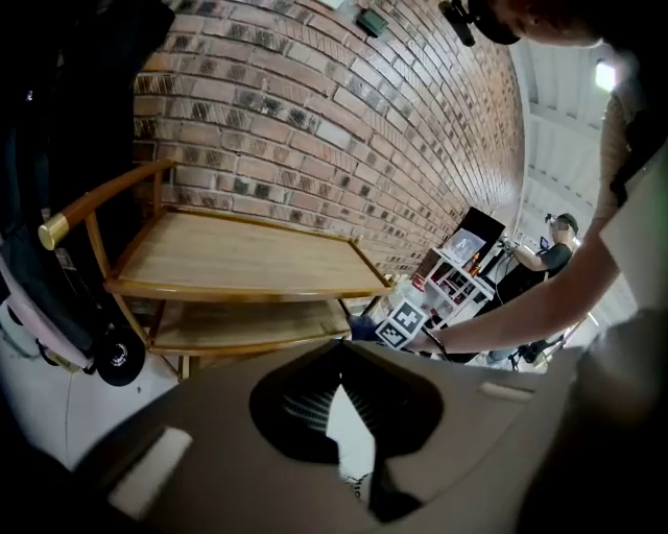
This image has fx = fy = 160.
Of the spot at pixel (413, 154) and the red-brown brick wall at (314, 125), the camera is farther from the spot at pixel (413, 154).
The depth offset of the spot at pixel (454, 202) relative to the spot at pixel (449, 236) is -293 mm.
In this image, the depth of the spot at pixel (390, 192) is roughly 654 mm.
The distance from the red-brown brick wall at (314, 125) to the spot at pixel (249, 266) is 434 mm.
